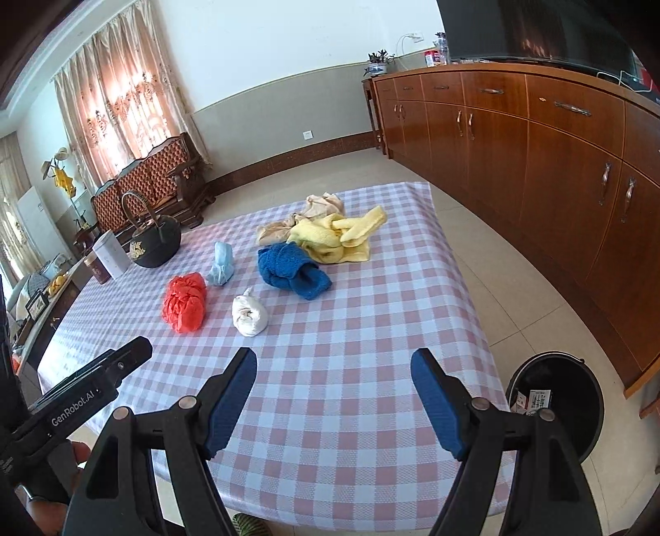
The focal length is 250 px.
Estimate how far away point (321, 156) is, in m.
2.416
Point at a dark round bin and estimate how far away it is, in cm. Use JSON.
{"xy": [539, 373], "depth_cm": 36.8}
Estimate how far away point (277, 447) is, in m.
0.170
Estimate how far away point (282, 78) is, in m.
1.802
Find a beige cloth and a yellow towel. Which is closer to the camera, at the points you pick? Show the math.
Beige cloth: pixel (319, 205), depth ≈ 37.6 cm
Yellow towel: pixel (333, 239), depth ≈ 30.5 cm
Comparison: 30.5 < 37.6
Closer: yellow towel
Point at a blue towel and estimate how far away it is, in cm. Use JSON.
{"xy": [285, 266], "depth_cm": 28.4}
